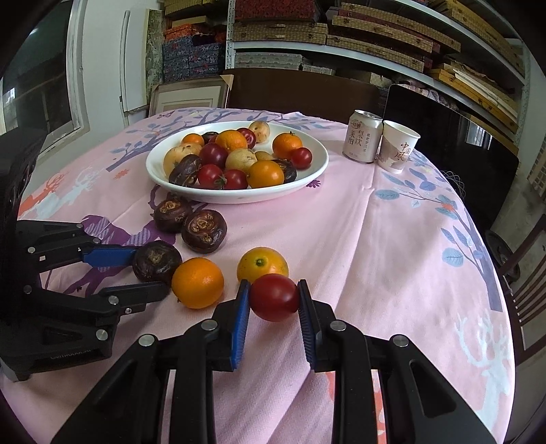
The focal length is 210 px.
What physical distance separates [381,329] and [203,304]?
0.130 m

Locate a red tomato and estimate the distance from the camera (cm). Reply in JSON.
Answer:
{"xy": [275, 297], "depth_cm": 10.7}

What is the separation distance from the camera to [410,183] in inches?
11.50

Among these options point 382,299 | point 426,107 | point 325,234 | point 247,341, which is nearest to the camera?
point 247,341

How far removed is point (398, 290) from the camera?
0.495ft

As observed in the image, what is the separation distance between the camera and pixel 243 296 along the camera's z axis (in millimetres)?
104

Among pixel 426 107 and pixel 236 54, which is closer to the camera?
pixel 426 107

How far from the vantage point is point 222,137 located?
0.259 metres

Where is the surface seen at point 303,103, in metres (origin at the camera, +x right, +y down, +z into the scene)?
(0.155, -0.689, 0.961)

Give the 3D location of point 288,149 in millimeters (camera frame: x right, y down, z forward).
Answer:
(20, -119, 283)

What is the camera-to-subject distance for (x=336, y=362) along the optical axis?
0.212 feet

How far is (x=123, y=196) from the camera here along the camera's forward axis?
229 mm

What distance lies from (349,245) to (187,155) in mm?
192

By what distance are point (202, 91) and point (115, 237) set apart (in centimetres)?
121.9

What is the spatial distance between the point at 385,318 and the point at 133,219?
0.869 ft

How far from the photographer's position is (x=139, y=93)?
100.7 centimetres

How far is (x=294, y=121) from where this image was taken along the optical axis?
471 millimetres

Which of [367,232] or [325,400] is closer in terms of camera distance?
[325,400]
